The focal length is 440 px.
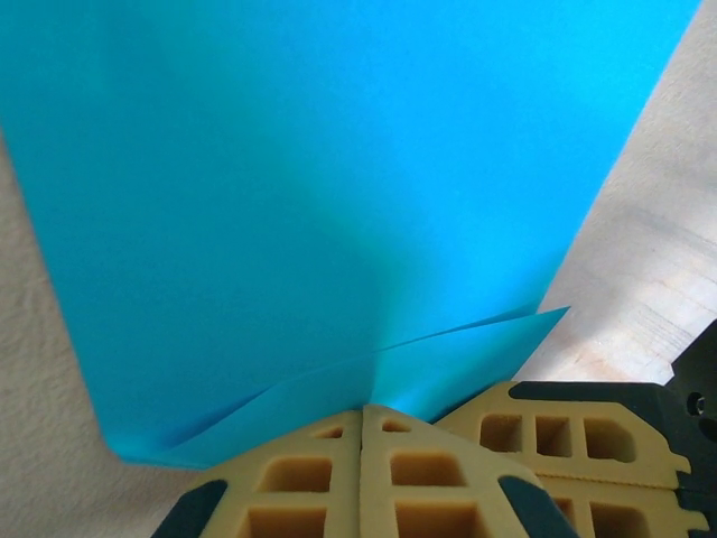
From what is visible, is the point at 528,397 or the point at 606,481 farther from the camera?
the point at 528,397

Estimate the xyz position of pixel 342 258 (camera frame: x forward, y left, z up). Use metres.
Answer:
(0.065, 0.002, 0.001)

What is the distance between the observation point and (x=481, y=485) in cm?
6.1

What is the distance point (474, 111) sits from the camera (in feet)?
0.205

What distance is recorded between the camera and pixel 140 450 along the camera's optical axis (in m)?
0.062

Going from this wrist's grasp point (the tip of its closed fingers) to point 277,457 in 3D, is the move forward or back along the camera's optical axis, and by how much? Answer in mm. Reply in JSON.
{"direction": "back", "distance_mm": 23}

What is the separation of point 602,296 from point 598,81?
9.4 centimetres

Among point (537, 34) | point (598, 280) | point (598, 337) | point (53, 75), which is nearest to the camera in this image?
point (53, 75)

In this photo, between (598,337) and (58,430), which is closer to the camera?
(58,430)

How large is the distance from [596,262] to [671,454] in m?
0.053

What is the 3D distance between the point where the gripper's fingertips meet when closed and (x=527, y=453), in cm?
4.3

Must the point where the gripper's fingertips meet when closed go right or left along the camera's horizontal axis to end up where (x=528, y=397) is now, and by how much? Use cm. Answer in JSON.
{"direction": "right", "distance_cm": 4.5}

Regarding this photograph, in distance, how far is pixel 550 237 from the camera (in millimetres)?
97

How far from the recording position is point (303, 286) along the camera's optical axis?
63 millimetres

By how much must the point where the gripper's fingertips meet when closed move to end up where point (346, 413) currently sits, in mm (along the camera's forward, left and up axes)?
(-7, 2, 5)

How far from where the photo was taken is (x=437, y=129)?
6.1 centimetres

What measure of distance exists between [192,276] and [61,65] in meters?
0.025

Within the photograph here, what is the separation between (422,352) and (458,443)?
0.022 metres

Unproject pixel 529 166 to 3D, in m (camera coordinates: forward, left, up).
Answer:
(0.077, -0.031, 0.018)

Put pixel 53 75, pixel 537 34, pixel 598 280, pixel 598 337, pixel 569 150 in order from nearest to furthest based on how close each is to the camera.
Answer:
pixel 53 75, pixel 537 34, pixel 569 150, pixel 598 280, pixel 598 337

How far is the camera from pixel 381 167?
0.059 m

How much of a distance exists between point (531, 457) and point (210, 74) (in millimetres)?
104

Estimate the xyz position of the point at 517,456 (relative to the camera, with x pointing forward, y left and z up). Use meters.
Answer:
(0.103, -0.039, -0.045)

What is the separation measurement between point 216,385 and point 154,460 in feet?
0.049

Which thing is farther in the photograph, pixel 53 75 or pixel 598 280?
pixel 598 280

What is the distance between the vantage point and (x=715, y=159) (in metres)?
0.136

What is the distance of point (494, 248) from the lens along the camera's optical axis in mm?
86
